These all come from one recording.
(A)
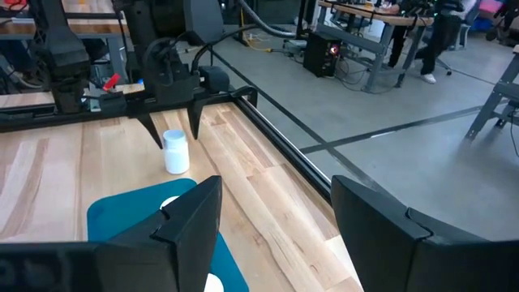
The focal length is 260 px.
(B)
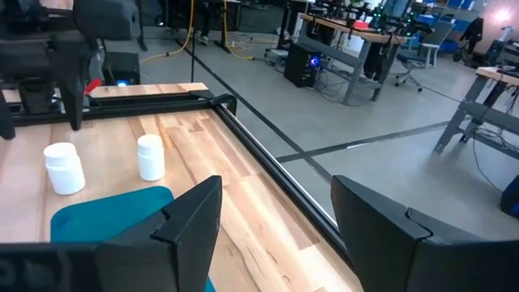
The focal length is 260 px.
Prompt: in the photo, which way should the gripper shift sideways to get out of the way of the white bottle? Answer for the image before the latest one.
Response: right

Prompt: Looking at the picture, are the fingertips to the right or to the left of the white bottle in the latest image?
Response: right

